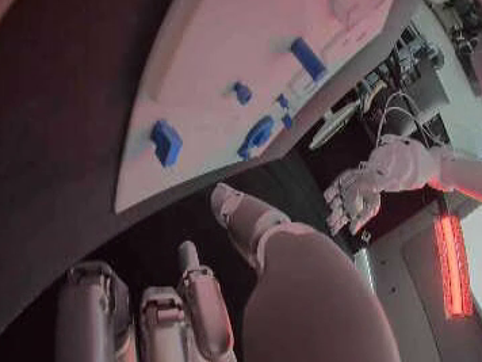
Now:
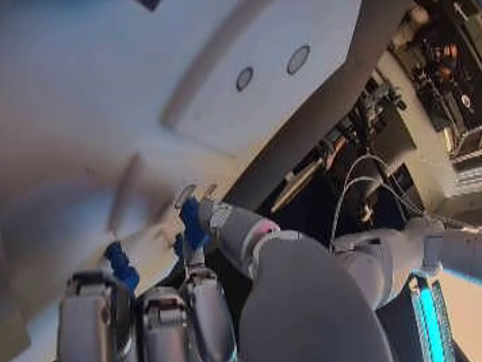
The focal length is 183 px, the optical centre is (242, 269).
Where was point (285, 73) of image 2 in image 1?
[355, 41]
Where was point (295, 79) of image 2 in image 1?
[358, 43]
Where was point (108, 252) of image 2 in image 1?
[280, 96]
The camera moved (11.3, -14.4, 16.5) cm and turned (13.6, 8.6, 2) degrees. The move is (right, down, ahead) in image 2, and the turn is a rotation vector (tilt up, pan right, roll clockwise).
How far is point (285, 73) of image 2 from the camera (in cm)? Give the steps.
Match in image 1: (355, 41)
Lens distortion: too large to triangulate
Depth ≈ 9.8 cm
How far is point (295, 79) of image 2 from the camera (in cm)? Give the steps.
Match in image 1: (358, 43)
Lens distortion: too large to triangulate
Depth ≈ 11.3 cm
